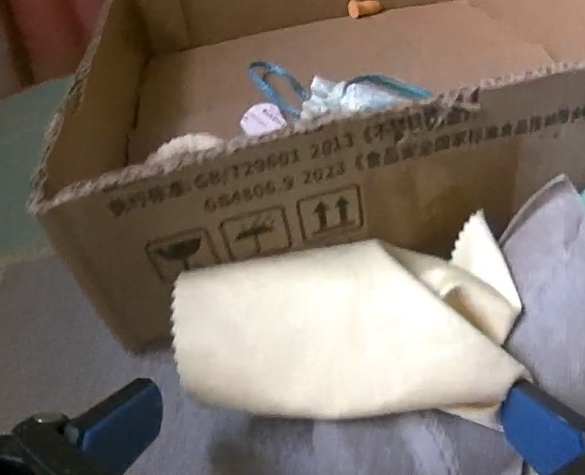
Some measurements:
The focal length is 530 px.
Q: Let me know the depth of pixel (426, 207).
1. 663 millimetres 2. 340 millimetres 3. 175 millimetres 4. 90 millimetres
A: 3
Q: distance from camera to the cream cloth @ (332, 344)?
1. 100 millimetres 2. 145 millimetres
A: 2
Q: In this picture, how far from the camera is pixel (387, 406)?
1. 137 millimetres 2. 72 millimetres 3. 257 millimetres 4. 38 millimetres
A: 1
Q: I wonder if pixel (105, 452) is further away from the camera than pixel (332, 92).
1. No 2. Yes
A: 1
